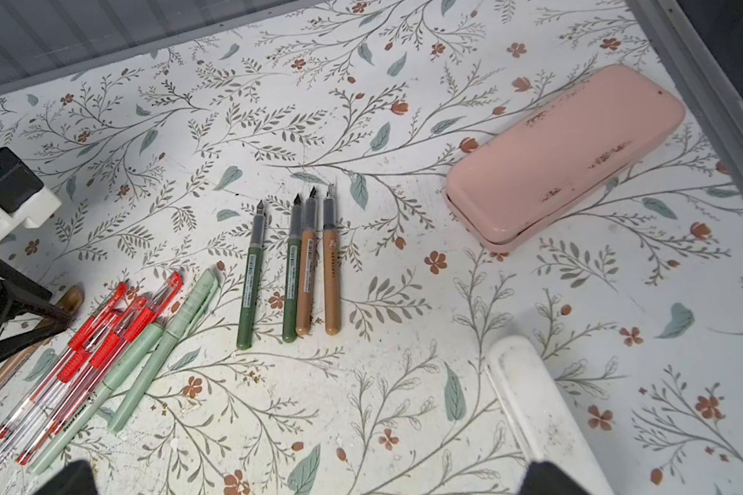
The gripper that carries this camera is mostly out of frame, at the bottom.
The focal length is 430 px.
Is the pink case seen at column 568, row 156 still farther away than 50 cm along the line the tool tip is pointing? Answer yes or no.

no

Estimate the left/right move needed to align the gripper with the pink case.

Approximately 17.8 cm to the right.

